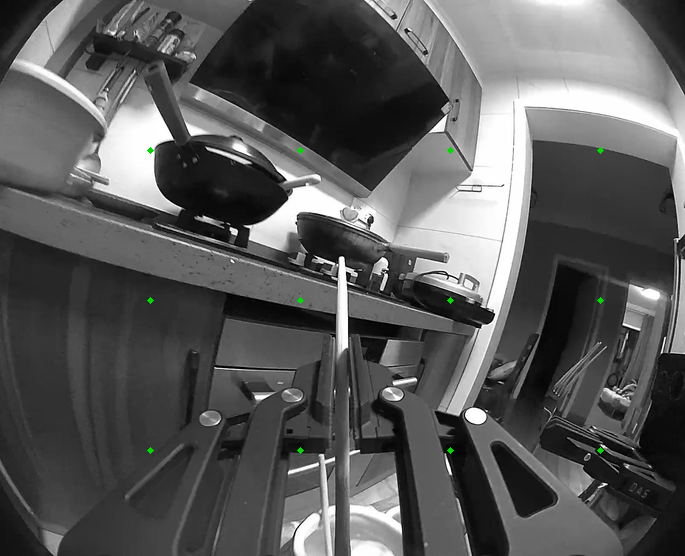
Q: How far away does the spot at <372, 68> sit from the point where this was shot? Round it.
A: 71 centimetres
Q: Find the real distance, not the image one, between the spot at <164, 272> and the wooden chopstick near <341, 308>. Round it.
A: 22 centimetres
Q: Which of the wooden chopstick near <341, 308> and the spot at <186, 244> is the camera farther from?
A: the spot at <186, 244>
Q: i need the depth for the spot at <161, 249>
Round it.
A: 23 centimetres
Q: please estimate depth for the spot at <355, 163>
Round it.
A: 102 centimetres
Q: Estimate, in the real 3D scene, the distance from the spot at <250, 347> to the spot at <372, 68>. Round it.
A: 96 centimetres
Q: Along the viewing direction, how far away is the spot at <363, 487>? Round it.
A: 81 centimetres
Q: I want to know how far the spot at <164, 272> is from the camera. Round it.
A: 24 centimetres
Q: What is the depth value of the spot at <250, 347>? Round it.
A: 37 centimetres
